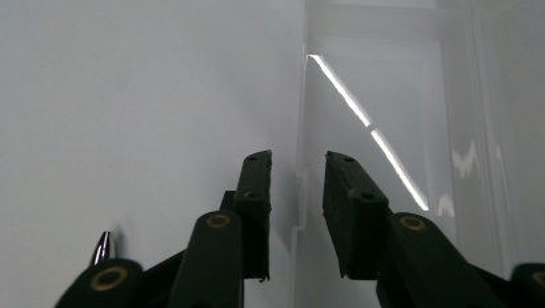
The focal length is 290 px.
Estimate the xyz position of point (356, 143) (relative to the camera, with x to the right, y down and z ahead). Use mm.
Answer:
(37, -5, 130)

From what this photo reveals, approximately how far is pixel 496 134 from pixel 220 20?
0.141m

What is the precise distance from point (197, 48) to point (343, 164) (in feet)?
0.326

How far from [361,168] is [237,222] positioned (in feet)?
0.129

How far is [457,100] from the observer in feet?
0.440

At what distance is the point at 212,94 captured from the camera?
138 mm

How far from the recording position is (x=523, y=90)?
0.442 ft

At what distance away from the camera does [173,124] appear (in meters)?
0.134

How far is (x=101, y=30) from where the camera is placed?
0.486 feet

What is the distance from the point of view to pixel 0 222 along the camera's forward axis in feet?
0.408

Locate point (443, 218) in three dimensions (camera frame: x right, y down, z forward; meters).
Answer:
(0.071, 0.027, 0.121)

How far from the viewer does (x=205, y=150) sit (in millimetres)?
131

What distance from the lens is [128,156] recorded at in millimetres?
131

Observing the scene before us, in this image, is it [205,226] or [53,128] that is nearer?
[205,226]

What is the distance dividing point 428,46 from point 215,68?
0.105 m

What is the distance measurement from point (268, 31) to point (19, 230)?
0.476 feet

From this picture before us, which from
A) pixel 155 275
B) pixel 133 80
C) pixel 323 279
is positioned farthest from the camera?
pixel 133 80

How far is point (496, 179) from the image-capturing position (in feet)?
0.408

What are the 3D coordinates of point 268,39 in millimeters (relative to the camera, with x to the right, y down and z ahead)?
(-2, -57, 145)

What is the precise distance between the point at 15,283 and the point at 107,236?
0.044 metres

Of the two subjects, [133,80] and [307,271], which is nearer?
[307,271]

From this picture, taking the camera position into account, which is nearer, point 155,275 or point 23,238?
point 155,275

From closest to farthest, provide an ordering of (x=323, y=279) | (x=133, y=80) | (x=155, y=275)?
(x=155, y=275), (x=323, y=279), (x=133, y=80)
